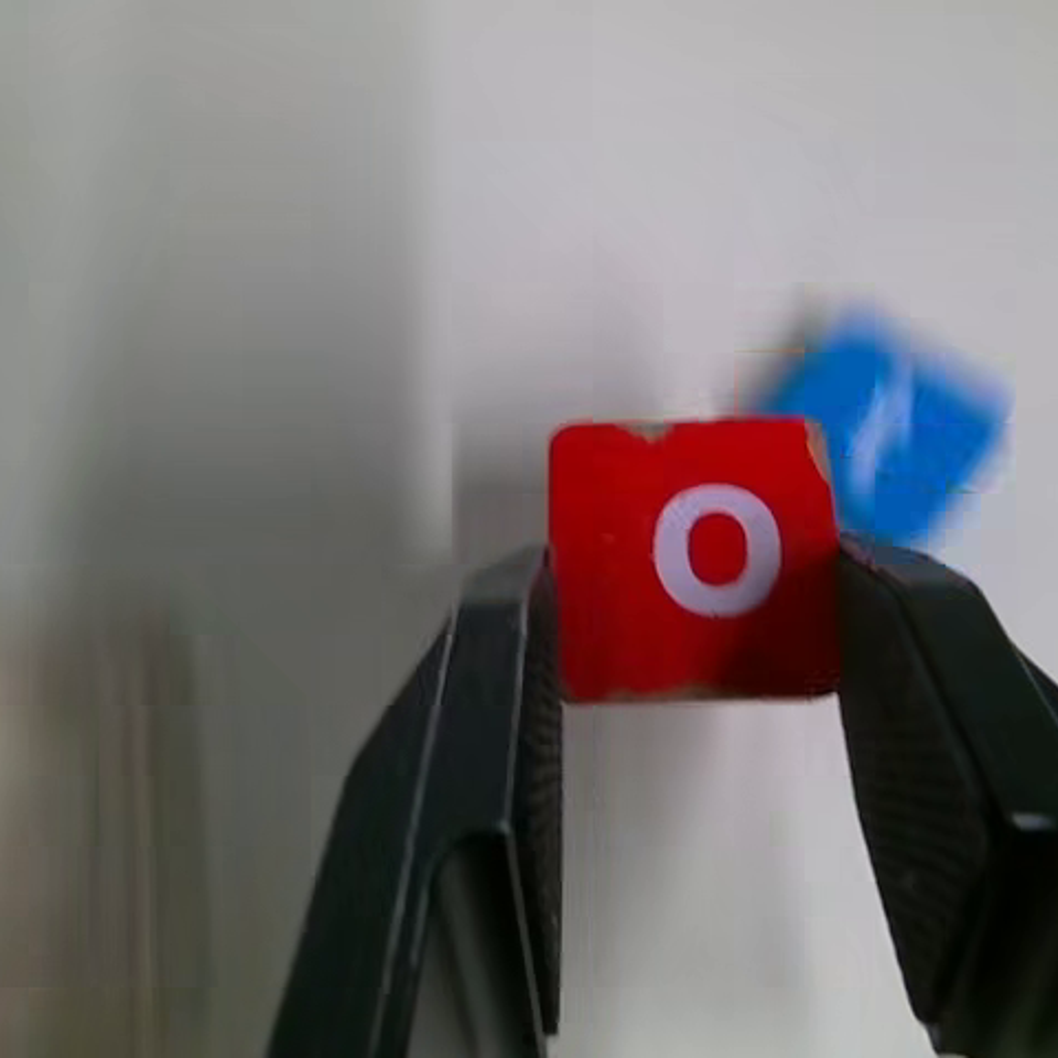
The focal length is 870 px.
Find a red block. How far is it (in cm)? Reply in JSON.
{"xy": [693, 534], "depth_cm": 9.7}
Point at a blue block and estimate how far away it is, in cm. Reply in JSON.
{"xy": [909, 419], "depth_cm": 14.2}
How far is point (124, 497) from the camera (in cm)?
14.1
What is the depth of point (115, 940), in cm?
11.6
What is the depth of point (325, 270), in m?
0.159
